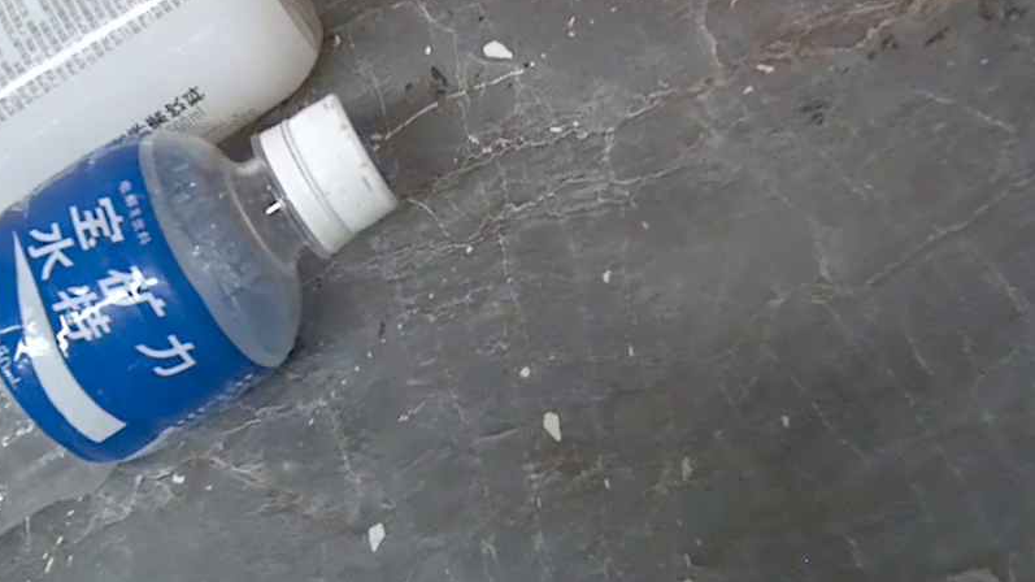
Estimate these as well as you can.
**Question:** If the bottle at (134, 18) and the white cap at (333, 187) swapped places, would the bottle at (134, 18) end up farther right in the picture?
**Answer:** yes

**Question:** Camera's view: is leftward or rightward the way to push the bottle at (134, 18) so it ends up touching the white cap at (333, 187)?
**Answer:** rightward

